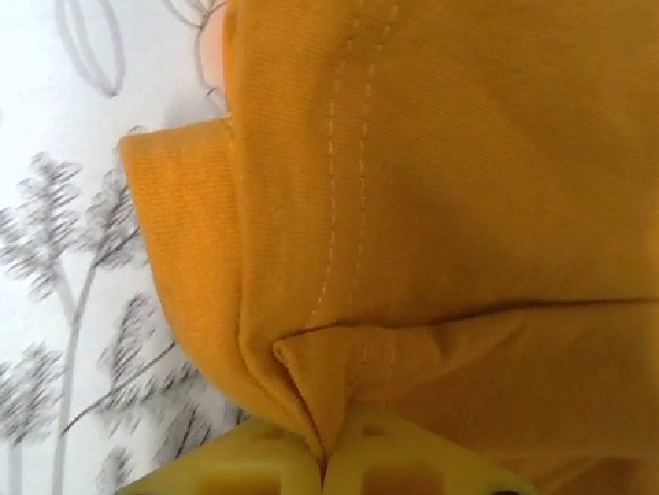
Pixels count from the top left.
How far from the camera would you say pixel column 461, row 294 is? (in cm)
10.3
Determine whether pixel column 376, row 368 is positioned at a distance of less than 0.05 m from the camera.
no
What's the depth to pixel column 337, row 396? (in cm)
8.5
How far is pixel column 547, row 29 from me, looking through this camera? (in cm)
8.9
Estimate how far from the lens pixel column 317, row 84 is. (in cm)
7.9
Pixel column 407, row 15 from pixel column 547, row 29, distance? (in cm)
2.6
